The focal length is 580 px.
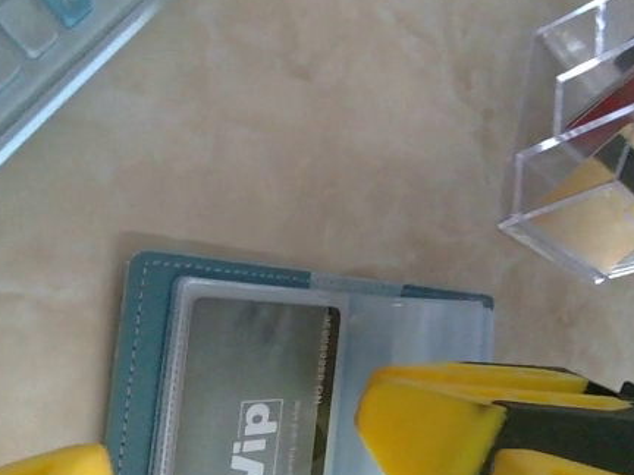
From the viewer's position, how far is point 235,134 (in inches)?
6.47

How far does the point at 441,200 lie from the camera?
0.747 ft

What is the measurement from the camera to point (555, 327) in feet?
0.960

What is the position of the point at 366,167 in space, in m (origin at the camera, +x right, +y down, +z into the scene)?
(0.017, -0.024, 0.199)

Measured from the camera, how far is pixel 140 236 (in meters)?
0.146

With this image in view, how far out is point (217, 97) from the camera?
0.526 ft

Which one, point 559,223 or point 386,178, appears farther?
point 559,223

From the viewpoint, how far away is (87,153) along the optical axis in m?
0.136

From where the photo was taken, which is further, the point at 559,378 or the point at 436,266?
the point at 436,266

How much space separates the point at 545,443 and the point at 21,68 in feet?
0.432

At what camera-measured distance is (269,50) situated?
172 millimetres

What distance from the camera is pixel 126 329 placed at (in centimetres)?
13.8

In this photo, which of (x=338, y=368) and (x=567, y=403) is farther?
(x=338, y=368)

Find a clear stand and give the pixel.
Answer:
[600, 186]

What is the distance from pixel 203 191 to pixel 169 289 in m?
0.029

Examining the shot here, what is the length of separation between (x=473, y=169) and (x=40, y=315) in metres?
0.176

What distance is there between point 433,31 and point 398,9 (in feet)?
0.068

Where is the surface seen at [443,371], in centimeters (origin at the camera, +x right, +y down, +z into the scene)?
(3.7, 3.9, 16.9)
